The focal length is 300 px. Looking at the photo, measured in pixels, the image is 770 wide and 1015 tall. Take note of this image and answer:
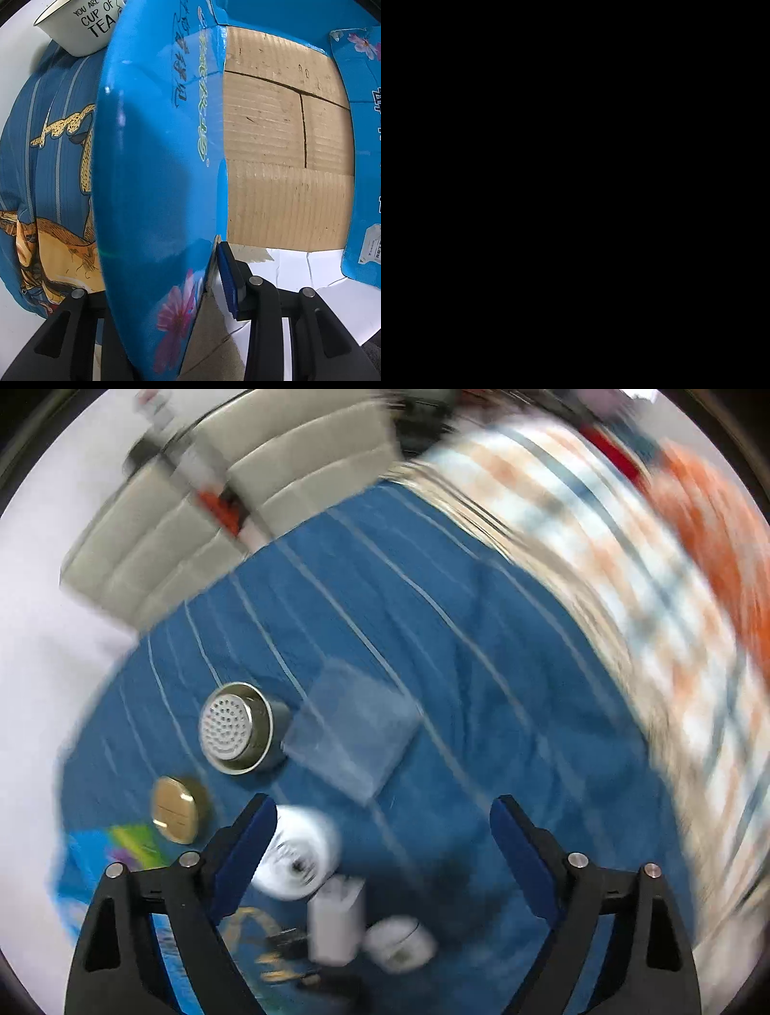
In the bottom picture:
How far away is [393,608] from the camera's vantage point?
0.24 metres

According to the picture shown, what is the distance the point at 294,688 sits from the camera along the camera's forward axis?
24.2cm

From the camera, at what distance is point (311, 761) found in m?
0.23

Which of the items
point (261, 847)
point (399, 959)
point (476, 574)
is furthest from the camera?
point (476, 574)

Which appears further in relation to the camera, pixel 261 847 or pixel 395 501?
pixel 395 501

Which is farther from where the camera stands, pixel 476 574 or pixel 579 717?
pixel 476 574

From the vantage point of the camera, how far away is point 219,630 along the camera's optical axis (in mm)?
265

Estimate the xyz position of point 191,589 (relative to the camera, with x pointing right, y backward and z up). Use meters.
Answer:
(-0.537, -0.659, 0.357)

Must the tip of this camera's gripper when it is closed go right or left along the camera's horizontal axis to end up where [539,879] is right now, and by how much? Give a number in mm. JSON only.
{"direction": "right", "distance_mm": 43}

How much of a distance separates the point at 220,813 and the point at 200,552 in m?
0.71

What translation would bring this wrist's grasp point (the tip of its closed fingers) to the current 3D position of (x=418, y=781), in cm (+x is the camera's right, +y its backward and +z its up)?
(2.6, -8.2, -1.2)

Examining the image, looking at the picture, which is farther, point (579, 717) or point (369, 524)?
point (369, 524)

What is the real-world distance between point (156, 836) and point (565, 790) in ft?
1.30

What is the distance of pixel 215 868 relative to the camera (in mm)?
61

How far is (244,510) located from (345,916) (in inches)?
32.44

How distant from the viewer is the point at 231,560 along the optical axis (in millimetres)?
662

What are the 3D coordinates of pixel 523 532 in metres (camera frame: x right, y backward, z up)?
(0.140, -0.226, 0.179)

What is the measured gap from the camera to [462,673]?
0.718 ft

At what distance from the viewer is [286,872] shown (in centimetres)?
17.9

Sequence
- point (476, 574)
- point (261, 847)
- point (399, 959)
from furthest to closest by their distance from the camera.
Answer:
point (476, 574)
point (399, 959)
point (261, 847)

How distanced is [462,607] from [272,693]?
0.18 meters

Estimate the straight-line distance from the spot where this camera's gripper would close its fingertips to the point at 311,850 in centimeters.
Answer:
9.4

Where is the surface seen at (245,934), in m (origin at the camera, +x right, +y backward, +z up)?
(-0.132, -0.208, -0.214)

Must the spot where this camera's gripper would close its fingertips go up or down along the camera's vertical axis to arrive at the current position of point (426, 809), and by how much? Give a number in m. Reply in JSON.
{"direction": "down", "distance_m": 0.030}

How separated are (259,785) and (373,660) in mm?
141

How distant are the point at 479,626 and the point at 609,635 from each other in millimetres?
123

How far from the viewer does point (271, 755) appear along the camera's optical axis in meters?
0.22
